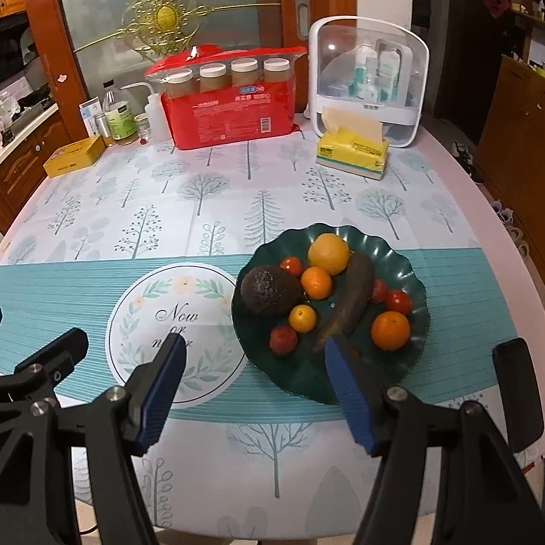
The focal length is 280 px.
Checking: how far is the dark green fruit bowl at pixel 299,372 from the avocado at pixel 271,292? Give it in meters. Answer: 0.092 m.
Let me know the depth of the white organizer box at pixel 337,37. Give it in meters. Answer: 0.421 m.
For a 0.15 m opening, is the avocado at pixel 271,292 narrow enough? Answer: Yes.
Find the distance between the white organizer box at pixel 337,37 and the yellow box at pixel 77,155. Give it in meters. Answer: 0.700 m.
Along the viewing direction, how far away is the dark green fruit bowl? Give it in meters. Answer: 0.281 m.
